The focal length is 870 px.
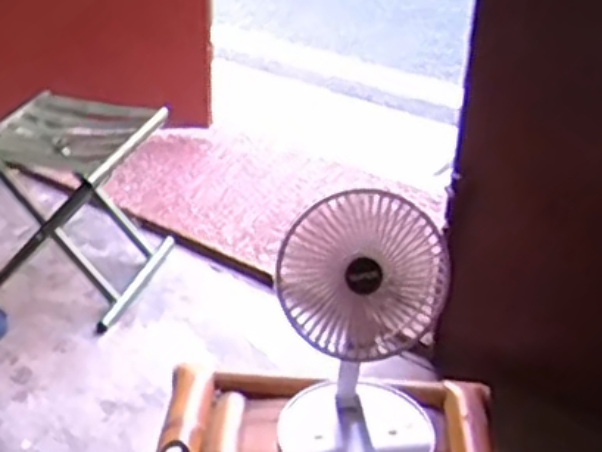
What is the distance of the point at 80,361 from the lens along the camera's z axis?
141.8cm

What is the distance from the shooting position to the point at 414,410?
0.944 metres

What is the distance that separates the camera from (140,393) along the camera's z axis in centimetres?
136.8

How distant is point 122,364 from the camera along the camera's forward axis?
1432 millimetres

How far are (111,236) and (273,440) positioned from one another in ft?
2.934

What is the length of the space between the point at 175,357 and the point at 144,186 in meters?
0.634

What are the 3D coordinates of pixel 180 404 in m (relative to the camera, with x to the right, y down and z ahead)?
(-0.134, 0.198, 0.964)

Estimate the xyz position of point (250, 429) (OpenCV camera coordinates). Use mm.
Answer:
(-55, 223, 956)

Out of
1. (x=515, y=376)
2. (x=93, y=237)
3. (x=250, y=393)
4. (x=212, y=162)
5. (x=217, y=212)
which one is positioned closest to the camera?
(x=250, y=393)

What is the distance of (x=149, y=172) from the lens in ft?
6.722

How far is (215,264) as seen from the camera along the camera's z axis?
1.670 m

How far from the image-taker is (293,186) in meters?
2.022

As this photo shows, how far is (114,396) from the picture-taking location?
53.46 inches

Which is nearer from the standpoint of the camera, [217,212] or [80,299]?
[80,299]

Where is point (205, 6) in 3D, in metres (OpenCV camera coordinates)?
(-0.221, -0.506, 1.994)

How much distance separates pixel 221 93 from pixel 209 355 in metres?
1.542

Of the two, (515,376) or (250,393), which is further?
(515,376)

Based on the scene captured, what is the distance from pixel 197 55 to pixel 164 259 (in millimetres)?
641

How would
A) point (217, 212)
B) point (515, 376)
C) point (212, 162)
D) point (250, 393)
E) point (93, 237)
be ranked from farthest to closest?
point (212, 162), point (217, 212), point (93, 237), point (515, 376), point (250, 393)

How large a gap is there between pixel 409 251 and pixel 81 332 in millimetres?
824

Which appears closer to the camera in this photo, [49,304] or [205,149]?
[49,304]

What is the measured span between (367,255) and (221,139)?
1.488 m

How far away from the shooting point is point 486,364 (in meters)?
1.479
